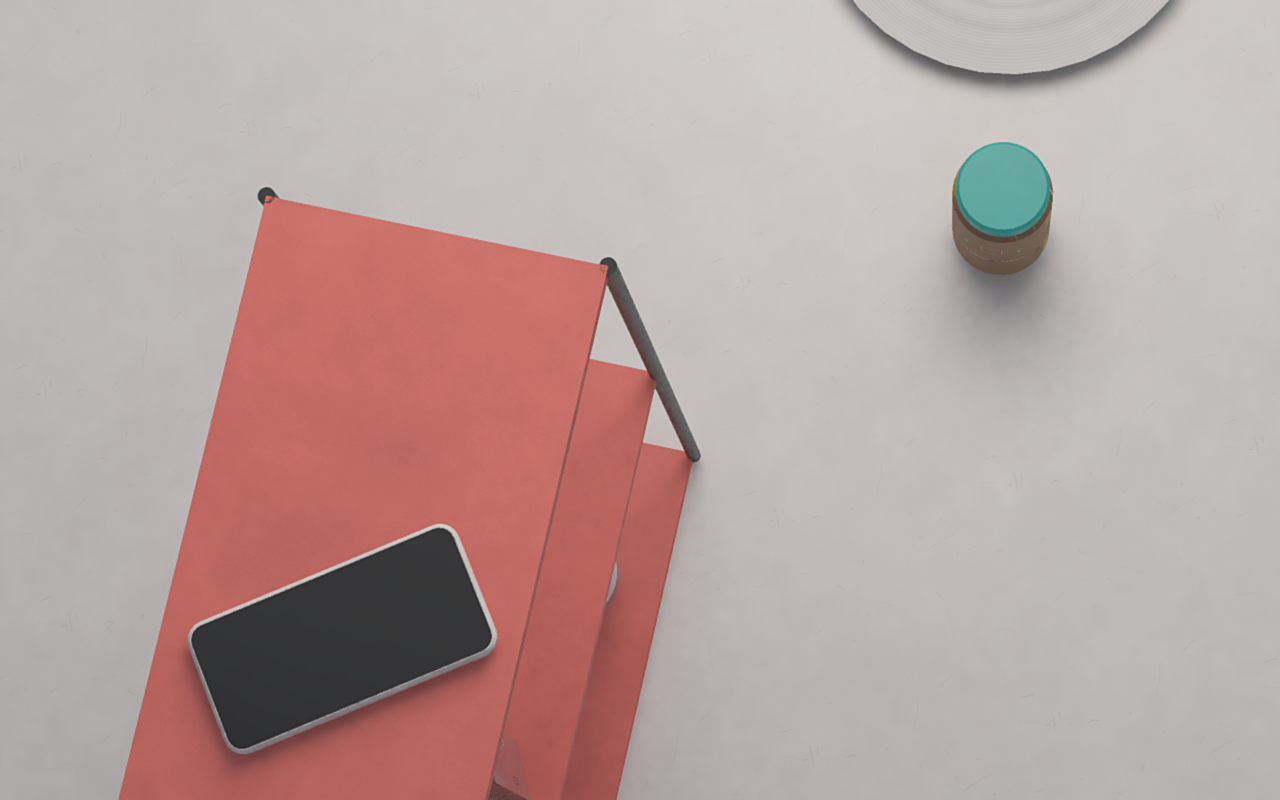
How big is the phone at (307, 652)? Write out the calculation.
Actual size: about 14.3 cm
Endpoints: (207, 694), (477, 583)
Size in pixels = sqrt((477 - 207)^2 + (694 - 583)^2) = 292 px
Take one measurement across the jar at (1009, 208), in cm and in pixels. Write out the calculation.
Actual size: about 6.2 cm
Endpoints: (952, 208), (1051, 208)
Size in pixels = 1051 - 952 = 99 px
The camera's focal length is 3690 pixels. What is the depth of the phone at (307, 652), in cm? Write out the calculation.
Depth = focal length * actual size / size in pixels = 3690 * 14.3 / 292 = 180.7 cm
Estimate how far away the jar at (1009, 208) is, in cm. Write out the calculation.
Depth = focal length * actual size / size in pixels = 3690 * 6.2 / 99 = 231.1 cm
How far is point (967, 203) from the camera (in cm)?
231.8
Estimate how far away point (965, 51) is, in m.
2.449
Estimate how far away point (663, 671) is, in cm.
241.3
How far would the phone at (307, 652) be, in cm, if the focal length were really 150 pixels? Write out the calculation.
Depth = focal length * actual size / size in pixels = 150 * 14.3 / 292 = 7.3 cm
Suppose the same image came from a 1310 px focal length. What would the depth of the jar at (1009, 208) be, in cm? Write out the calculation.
Depth = focal length * actual size / size in pixels = 1310 * 6.2 / 99 = 82.0 cm
